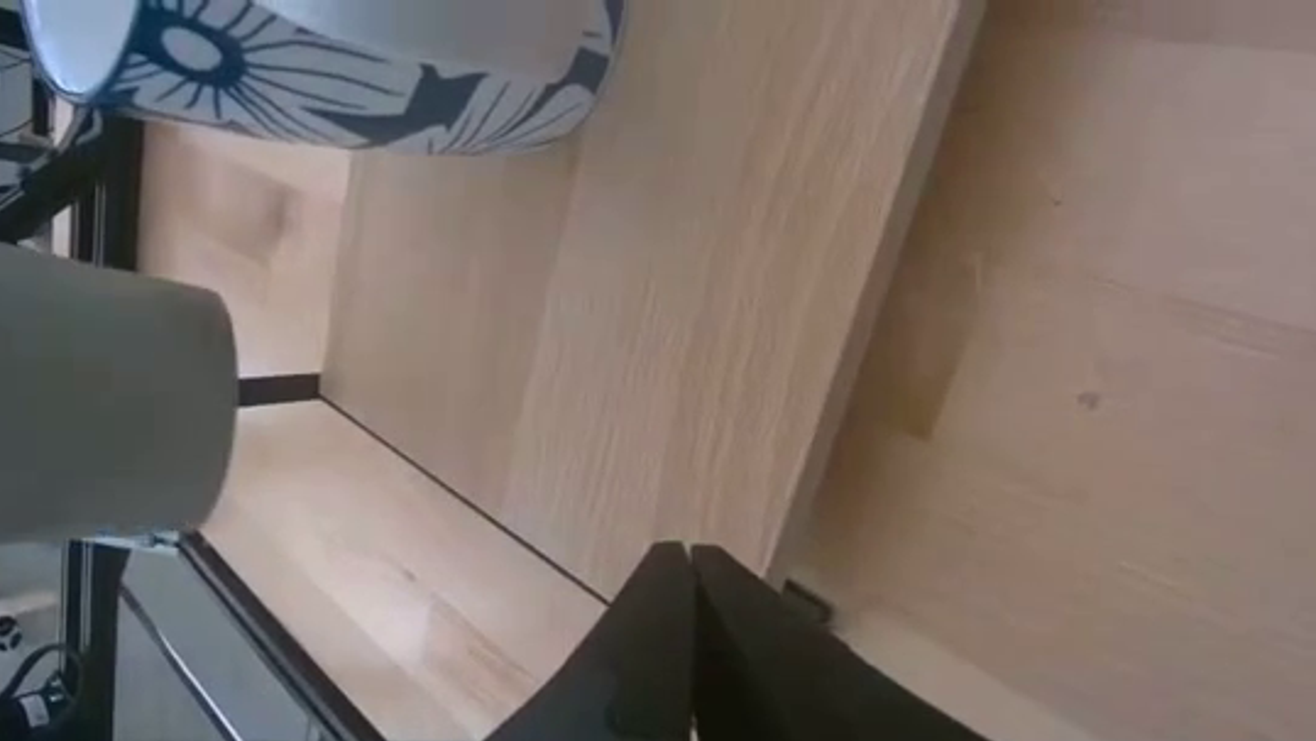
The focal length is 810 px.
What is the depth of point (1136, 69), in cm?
16.4
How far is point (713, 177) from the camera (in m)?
0.19
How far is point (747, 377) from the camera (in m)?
0.19
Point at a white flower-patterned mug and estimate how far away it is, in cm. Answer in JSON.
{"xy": [209, 62], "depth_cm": 13.7}
